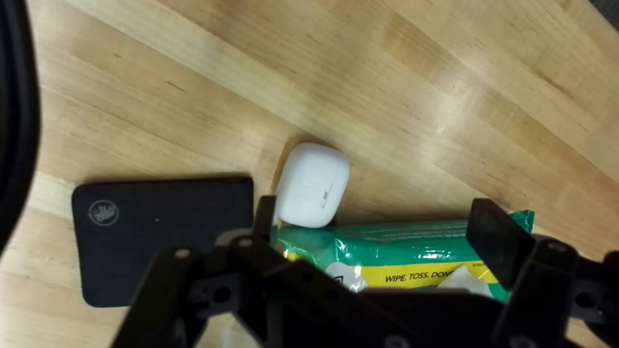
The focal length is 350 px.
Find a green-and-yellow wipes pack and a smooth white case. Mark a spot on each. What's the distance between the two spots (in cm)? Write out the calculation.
Green-and-yellow wipes pack: pixel (387, 256), depth ≈ 26.3 cm
Smooth white case: pixel (313, 186), depth ≈ 24.9 cm
Offset across the image ≈ 7.6 cm
Depth offset = 26.3 − 24.9 = 1.4 cm
Total distance = √(offset across the image² + depth offset²) = √(7.6² + 1.4²) = 7.7 cm
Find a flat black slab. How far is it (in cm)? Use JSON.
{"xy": [162, 236], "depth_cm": 25.0}
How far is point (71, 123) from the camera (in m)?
0.227
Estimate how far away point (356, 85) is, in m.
0.264
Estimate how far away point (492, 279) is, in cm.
29.2
